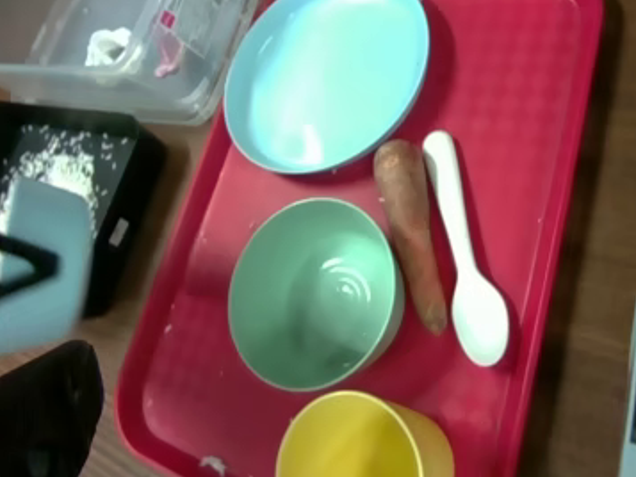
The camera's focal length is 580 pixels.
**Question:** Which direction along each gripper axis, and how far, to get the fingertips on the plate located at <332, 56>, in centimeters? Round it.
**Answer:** left: 4 centimeters, down: 5 centimeters, forward: 40 centimeters

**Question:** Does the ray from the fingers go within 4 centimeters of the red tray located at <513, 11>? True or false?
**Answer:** false

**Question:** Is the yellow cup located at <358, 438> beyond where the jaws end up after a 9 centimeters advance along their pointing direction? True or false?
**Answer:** true

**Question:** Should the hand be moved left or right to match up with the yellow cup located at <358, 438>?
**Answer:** left

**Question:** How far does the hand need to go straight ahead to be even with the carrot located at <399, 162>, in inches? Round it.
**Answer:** about 11 inches

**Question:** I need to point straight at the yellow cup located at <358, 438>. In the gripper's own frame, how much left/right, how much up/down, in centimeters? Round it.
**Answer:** left: 1 centimeter, down: 21 centimeters

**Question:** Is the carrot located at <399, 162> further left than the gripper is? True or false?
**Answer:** false

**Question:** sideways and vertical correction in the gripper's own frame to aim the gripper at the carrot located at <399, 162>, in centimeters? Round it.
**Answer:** right: 1 centimeter and down: 9 centimeters

